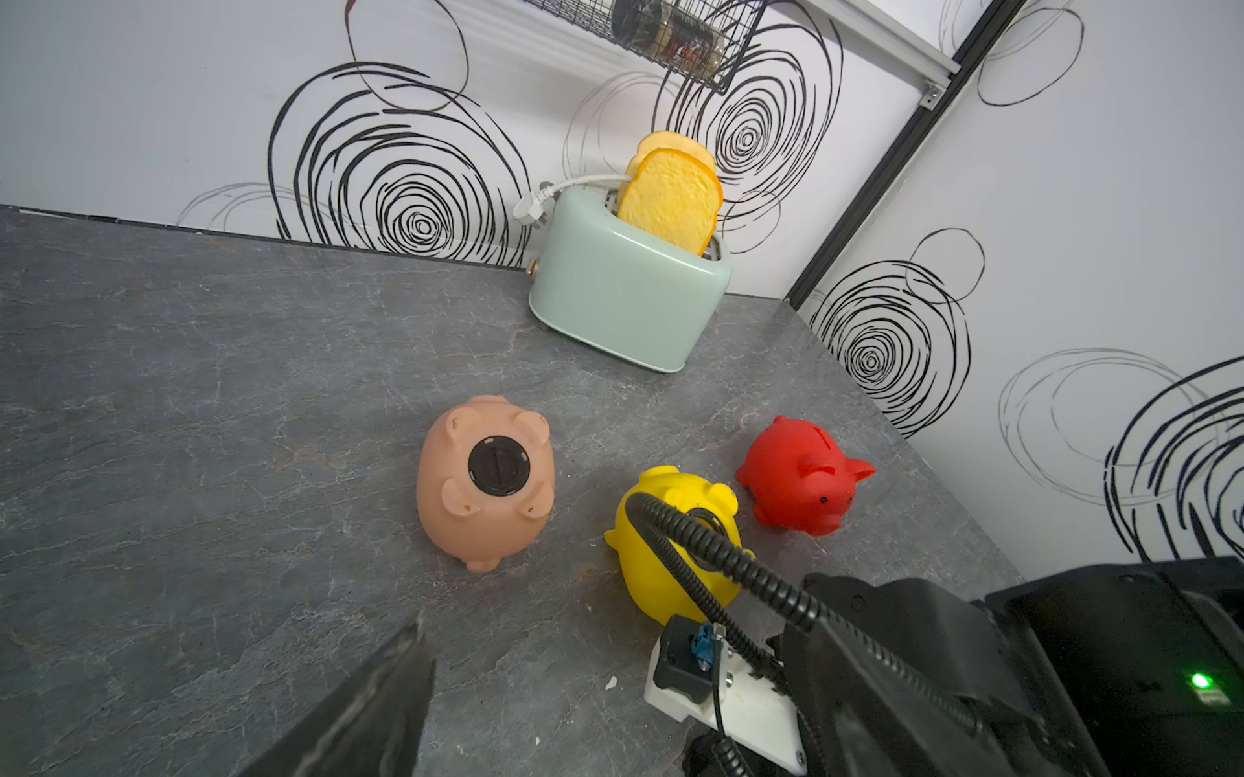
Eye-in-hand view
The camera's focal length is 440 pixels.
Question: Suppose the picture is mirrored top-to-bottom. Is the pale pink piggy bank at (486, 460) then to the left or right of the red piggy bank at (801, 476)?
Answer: left

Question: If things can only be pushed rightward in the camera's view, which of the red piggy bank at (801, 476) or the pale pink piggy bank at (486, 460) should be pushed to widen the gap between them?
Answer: the red piggy bank

